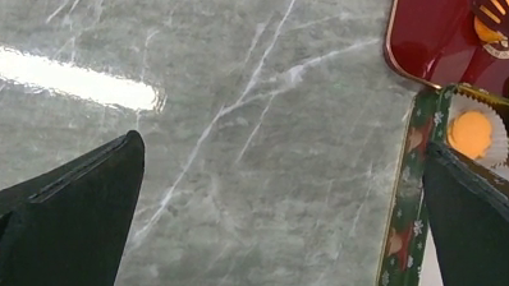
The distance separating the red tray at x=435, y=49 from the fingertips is 31.4 cm.
